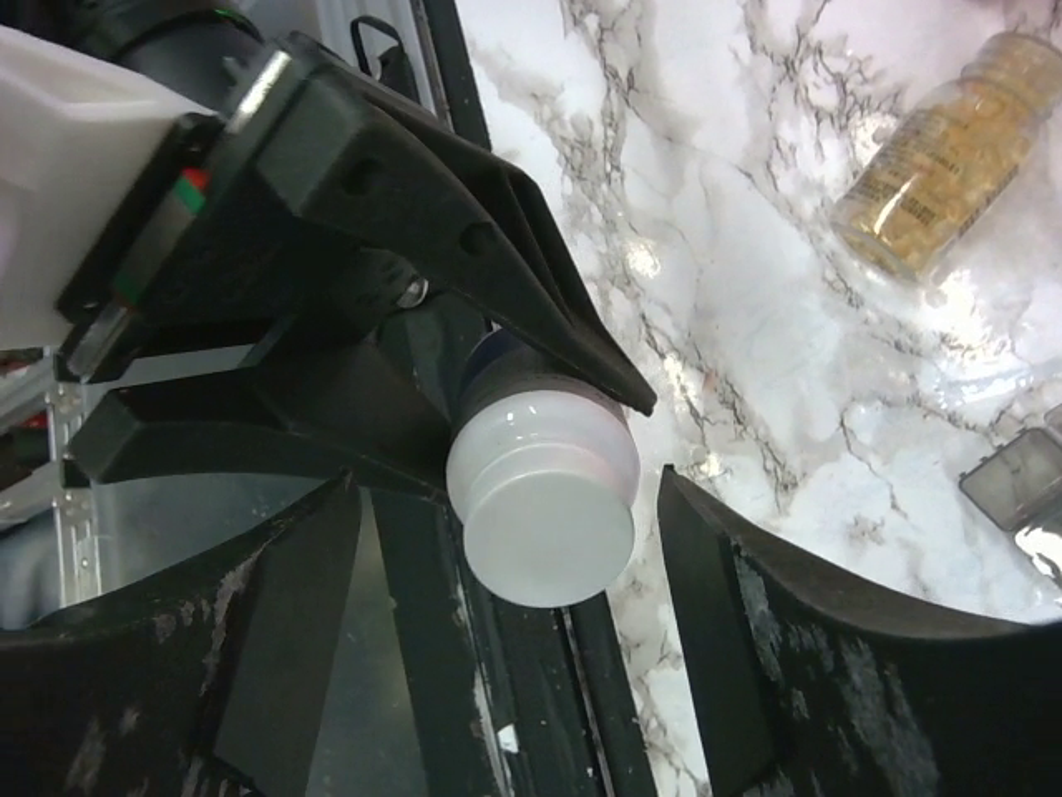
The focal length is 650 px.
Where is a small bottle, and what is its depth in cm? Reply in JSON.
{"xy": [959, 148], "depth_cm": 25.8}
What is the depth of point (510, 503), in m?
0.142
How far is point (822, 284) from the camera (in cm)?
32.6
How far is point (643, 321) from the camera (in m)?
0.373
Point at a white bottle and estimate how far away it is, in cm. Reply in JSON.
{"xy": [543, 465], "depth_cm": 14.0}
